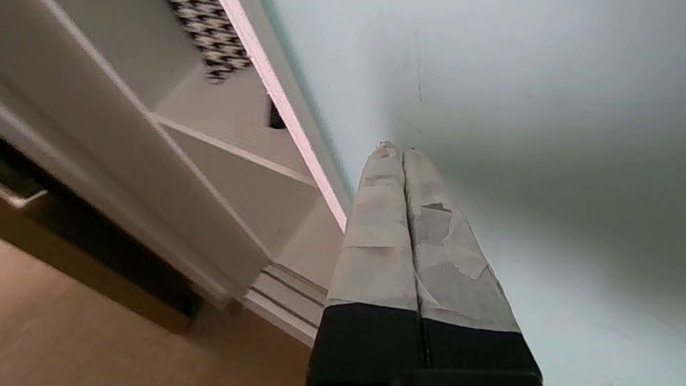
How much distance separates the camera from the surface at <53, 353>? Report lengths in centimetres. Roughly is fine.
The distance between the lens and the surface at <53, 353> is 104cm.
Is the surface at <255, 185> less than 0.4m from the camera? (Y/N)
N
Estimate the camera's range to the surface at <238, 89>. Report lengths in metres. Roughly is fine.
Measured from the camera, the surface at <238, 89> is 0.55m away.
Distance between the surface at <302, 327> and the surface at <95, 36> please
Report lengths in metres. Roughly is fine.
distance from the surface at <302, 327> to the surface at <95, 36> is roughly 0.59m
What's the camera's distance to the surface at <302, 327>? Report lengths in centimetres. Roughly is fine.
Looking through the camera, the surface at <302, 327> is about 85cm away.
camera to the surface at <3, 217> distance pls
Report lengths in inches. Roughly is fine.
Relative to the camera, the surface at <3, 217> sits at a depth of 24in.
